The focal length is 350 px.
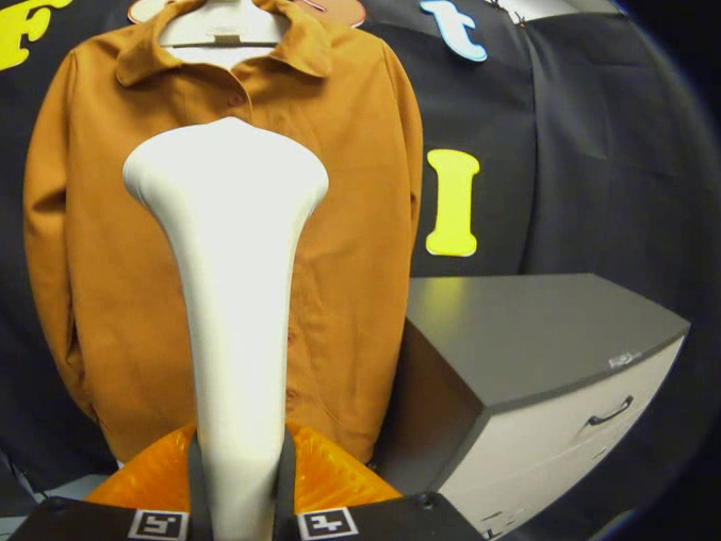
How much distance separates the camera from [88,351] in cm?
25.9

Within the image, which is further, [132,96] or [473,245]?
[473,245]

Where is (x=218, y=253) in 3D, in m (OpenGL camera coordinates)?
(-0.044, 0.006, -0.102)

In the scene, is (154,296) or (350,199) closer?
(154,296)

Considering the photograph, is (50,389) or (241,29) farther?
(50,389)

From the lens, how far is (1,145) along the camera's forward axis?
41.1cm

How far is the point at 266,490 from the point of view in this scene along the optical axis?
0.329 ft

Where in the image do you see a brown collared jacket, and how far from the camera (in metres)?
[108, 231], 0.260 metres

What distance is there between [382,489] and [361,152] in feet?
1.061

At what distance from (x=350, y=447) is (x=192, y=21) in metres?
0.599

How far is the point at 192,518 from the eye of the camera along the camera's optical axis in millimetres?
59

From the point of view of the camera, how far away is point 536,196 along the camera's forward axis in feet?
3.203

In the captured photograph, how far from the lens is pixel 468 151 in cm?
86.7

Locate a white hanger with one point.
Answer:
(223, 23)

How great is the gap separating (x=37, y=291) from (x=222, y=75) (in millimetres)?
321

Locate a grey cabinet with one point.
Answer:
[545, 349]

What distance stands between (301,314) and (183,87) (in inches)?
11.29

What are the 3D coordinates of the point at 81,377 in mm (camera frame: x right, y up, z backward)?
(-314, -149, -291)

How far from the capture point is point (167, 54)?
233mm

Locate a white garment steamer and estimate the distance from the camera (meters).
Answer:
(232,231), 0.104 meters

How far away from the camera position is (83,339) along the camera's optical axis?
258mm
